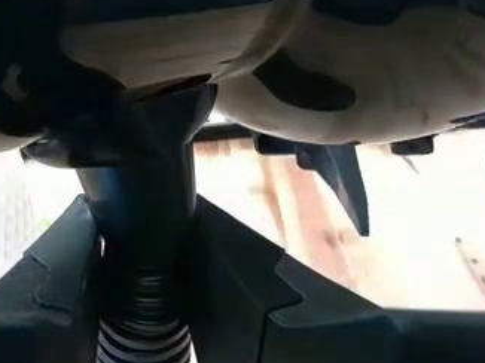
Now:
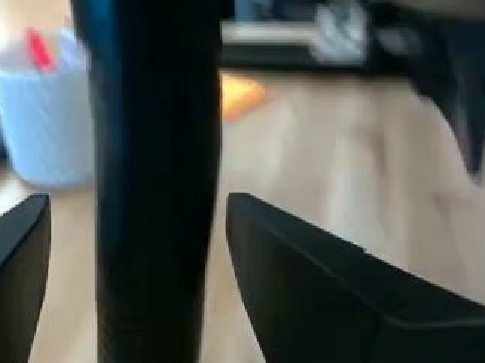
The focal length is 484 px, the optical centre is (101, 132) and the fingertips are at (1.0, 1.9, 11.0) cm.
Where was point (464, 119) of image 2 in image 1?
[347, 195]
